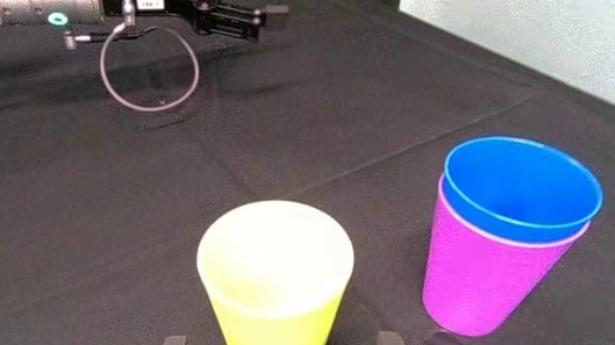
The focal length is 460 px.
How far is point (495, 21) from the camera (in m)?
0.773
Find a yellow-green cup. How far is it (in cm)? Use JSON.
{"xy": [276, 259], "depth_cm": 22.1}
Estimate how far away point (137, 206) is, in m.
0.336
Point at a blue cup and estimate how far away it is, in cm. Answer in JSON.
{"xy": [521, 189], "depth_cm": 23.1}
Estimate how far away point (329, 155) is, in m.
0.374
